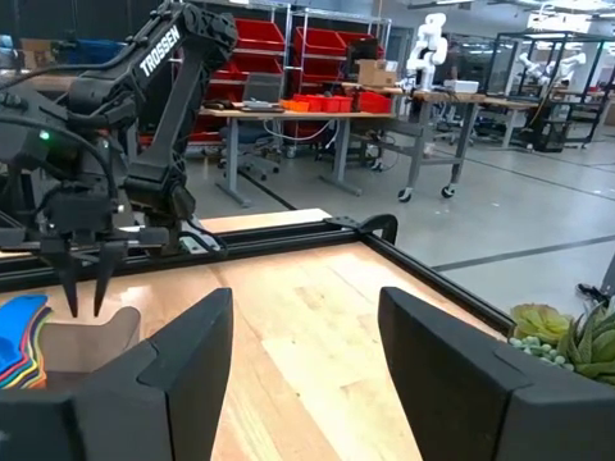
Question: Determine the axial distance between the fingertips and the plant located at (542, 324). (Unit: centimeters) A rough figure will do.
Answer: 26

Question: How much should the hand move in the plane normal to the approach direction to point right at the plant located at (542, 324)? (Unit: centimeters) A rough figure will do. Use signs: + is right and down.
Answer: (27, 17)

